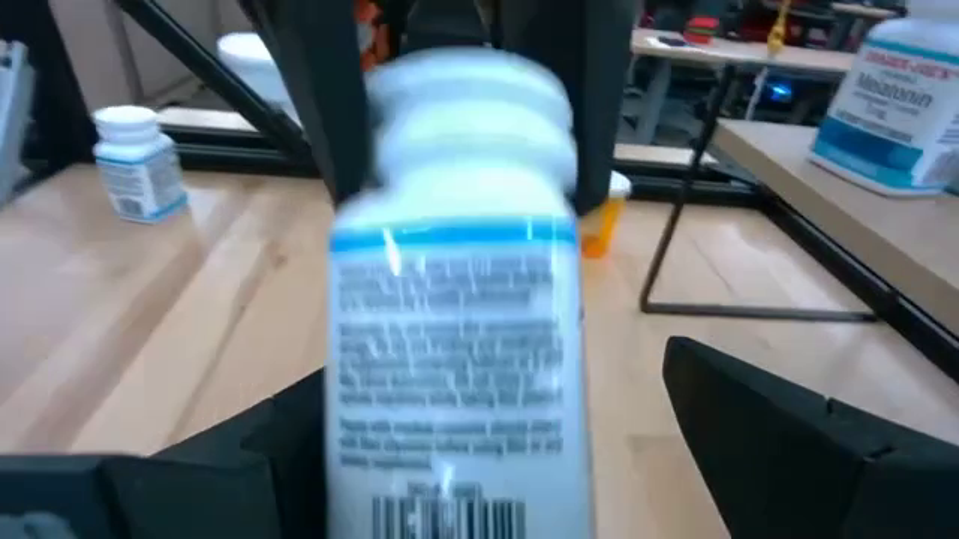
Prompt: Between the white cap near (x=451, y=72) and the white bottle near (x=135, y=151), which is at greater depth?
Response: The white bottle

